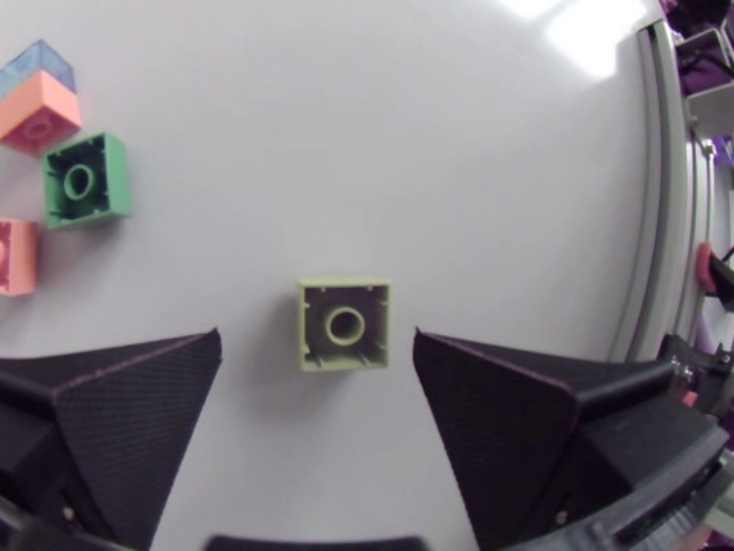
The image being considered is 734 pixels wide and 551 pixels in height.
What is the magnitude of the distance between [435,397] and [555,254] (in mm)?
118

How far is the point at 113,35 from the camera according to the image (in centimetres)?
10.0

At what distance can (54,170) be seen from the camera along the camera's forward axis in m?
0.087

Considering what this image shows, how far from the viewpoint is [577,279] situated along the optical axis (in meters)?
0.173

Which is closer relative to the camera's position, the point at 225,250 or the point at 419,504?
the point at 225,250

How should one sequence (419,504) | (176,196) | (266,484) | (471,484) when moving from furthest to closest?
(419,504) > (266,484) > (176,196) > (471,484)

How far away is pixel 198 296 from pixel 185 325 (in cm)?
1.3

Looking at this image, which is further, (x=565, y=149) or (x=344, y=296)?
(x=565, y=149)

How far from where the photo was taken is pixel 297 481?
14.2 centimetres

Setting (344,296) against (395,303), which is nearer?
(344,296)

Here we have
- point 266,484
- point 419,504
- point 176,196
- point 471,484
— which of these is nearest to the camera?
point 471,484

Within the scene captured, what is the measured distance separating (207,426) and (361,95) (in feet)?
0.518

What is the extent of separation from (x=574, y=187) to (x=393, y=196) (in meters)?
0.112

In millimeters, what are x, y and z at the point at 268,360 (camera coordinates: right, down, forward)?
(-39, 35, 134)

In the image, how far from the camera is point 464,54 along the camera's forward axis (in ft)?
0.472

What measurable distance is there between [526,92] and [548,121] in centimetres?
2.0

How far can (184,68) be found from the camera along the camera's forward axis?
11.3 centimetres

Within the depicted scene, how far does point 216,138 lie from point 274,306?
7.2cm

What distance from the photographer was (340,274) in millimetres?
138

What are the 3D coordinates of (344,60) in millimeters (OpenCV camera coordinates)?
(-7, -93, 130)

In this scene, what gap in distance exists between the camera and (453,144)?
145mm

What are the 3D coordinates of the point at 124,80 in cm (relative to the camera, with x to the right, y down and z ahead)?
(-10.3, -8.5, 10.6)

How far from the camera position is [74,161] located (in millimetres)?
92
